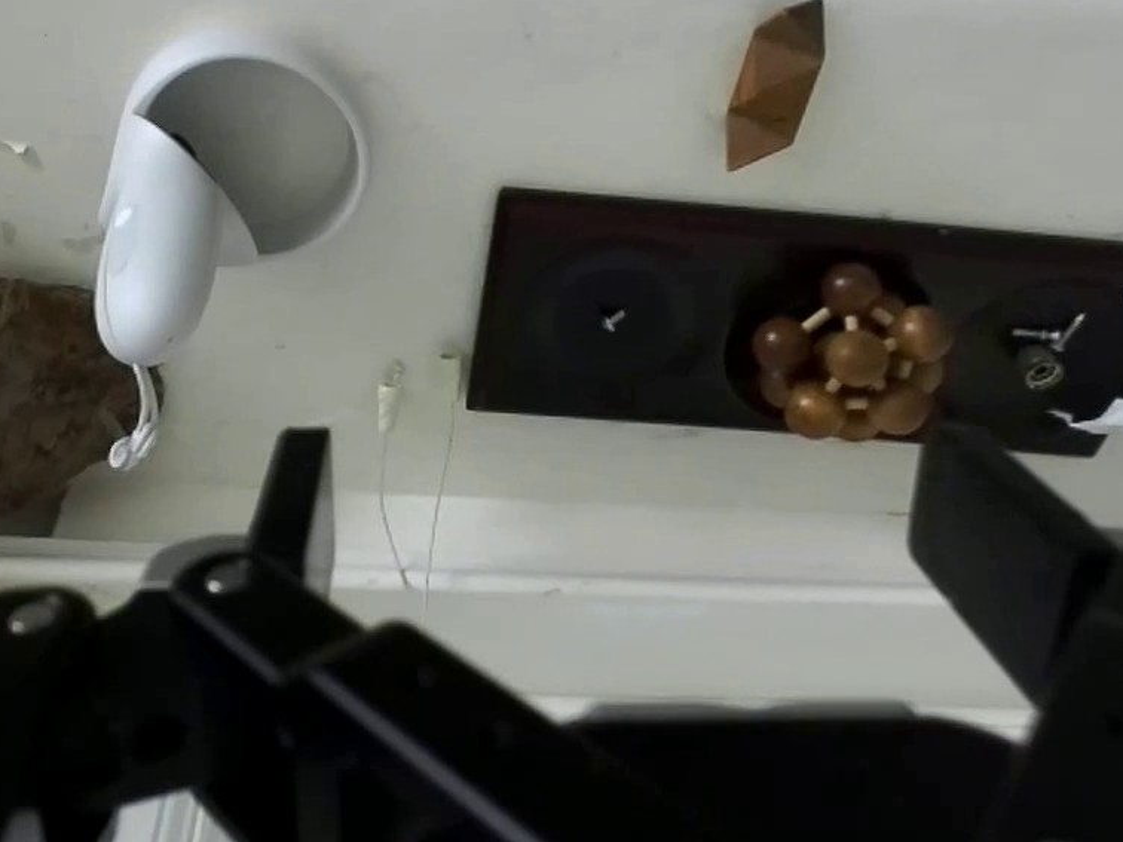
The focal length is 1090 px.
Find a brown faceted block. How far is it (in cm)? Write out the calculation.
Pixel: (783, 57)
Edge pixels: (747, 164), (803, 2)
Size in pixels = √((803 - 747)² + (164 - 2)²) = 171 px
Real size ≈ 6.0 cm
Distance = focal length · real size / size in pixels = 1090 · 6.0 / 171 = 38.2 cm
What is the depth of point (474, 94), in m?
0.415
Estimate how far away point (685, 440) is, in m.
0.520
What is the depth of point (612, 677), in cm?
50.5
